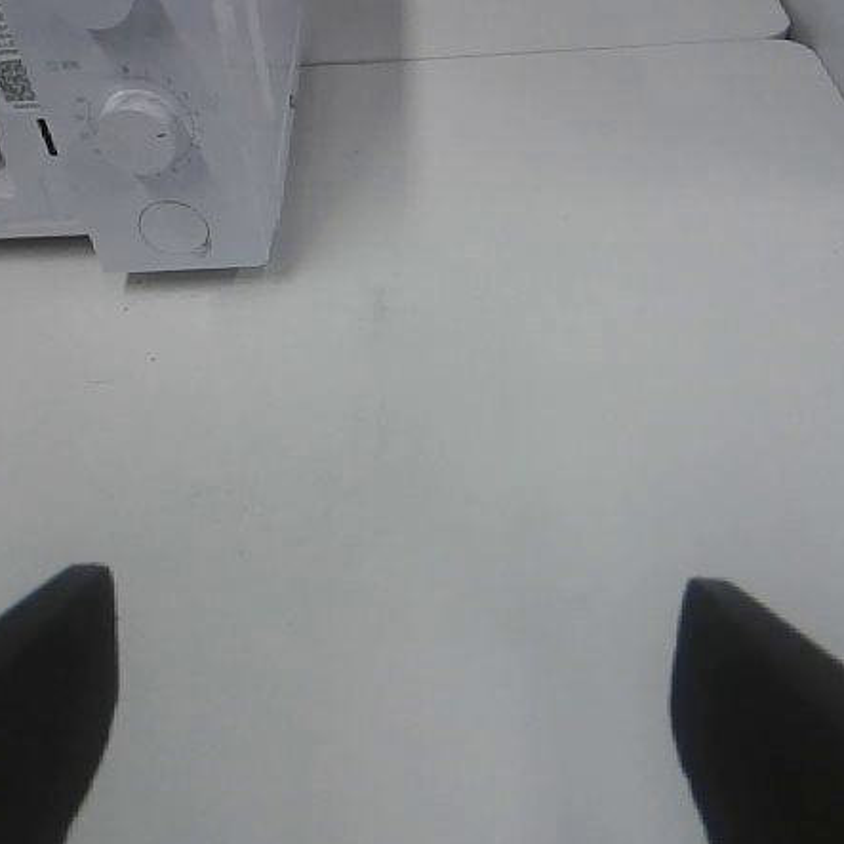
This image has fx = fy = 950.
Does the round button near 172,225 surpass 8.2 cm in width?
No

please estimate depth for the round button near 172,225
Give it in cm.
About 49 cm

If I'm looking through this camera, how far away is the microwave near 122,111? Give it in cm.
About 43 cm

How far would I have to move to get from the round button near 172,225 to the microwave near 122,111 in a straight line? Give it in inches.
About 3 in

